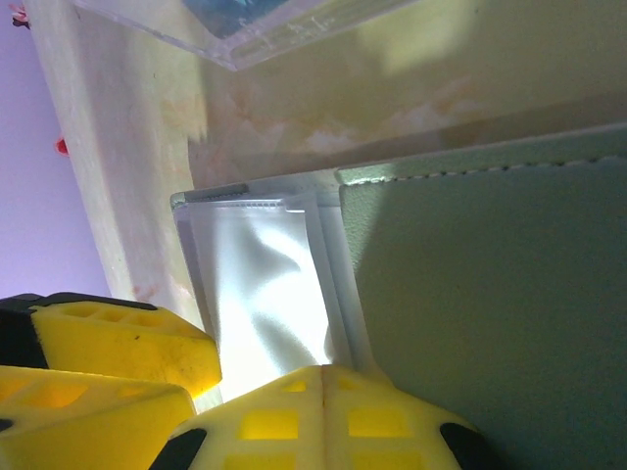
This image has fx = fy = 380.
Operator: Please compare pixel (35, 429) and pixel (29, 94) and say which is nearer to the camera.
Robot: Pixel (35, 429).
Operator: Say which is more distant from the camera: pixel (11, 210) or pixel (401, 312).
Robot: Pixel (11, 210).
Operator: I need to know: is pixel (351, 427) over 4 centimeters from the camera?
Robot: Yes.
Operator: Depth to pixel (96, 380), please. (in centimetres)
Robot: 9.1 centimeters.
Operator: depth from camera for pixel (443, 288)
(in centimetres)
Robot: 6.1 centimeters.
